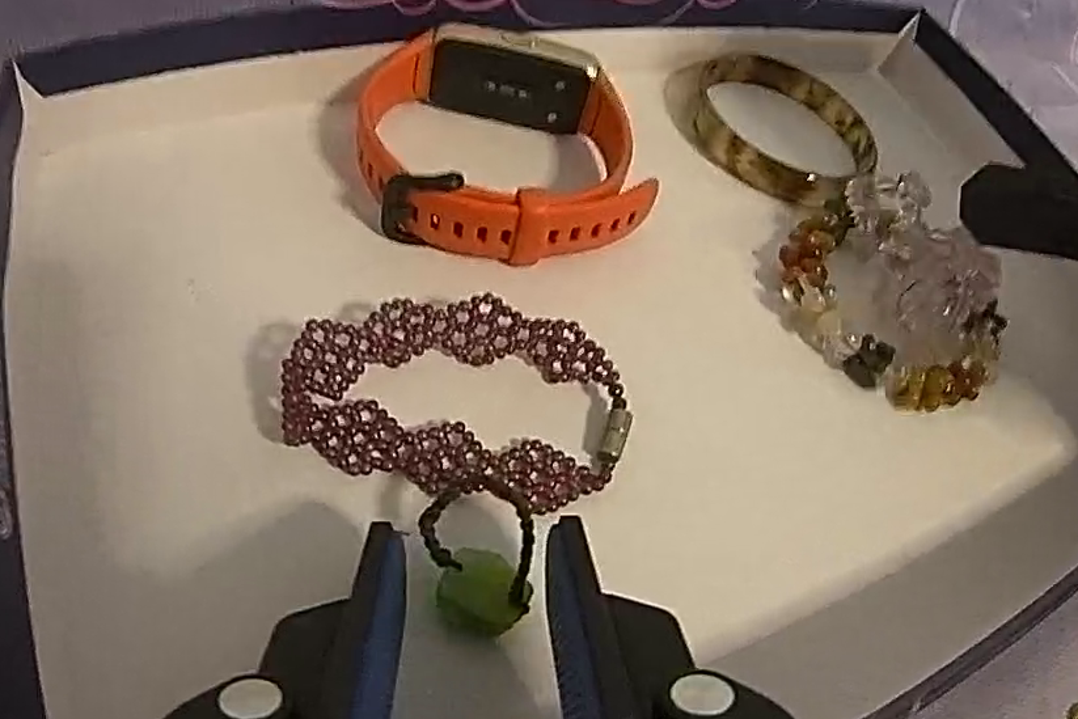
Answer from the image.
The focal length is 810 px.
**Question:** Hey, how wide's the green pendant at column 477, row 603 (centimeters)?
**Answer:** 1.5 centimeters.

